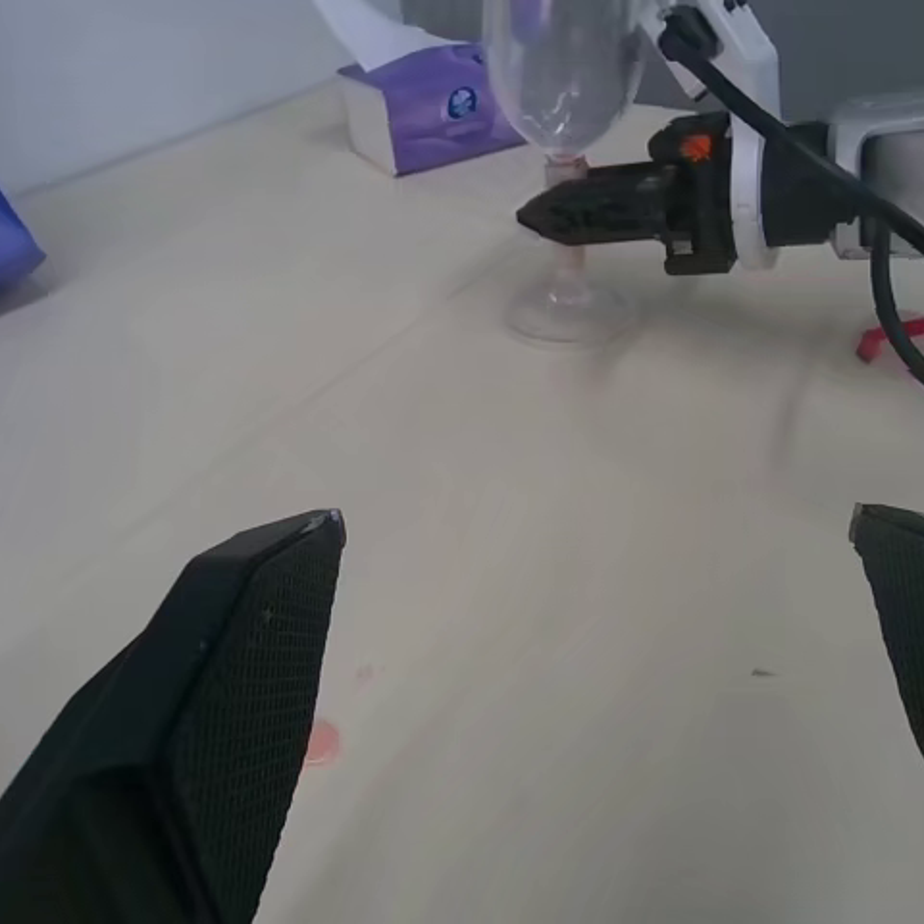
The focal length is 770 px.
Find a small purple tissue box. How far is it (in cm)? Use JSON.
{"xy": [420, 114], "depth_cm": 55.6}
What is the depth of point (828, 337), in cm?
36.0
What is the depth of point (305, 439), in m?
0.322
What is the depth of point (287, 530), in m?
0.090
